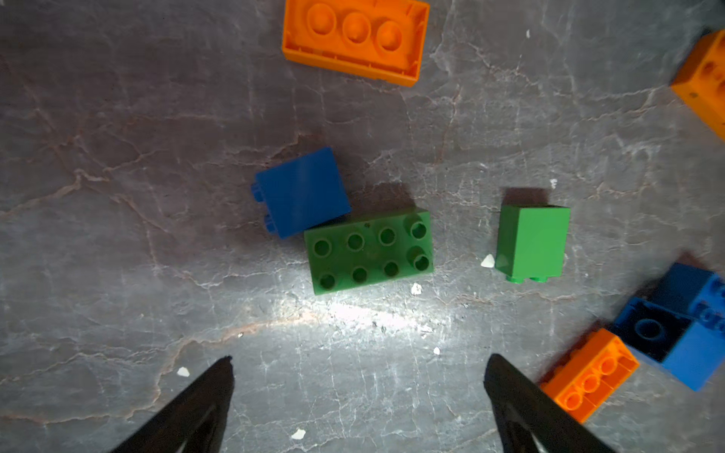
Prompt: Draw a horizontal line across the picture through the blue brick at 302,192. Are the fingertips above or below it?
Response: Below

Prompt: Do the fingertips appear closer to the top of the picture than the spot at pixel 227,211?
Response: No

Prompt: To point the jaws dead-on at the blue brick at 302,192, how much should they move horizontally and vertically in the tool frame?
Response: 1.0 inches left and 1.8 inches up

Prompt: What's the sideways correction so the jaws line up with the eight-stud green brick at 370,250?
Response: 0.3 inches right

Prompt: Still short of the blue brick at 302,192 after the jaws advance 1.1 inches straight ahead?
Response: Yes

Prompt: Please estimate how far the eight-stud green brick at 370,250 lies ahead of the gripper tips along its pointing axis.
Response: 1.9 inches

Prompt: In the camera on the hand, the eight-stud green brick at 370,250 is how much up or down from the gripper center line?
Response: 0.8 inches up

